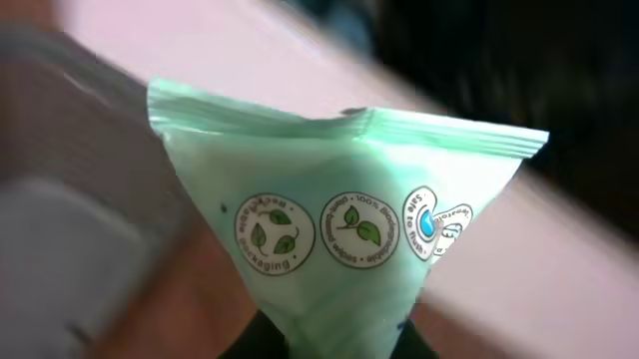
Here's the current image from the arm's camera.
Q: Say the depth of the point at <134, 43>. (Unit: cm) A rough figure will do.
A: It's roughly 59 cm from the lens.
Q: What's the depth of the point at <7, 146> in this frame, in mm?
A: Around 441 mm.
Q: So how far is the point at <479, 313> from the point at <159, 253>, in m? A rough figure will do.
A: Around 0.74 m, point to point.
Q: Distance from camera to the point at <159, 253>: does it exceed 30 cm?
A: Yes.
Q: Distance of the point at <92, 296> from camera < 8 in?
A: No.
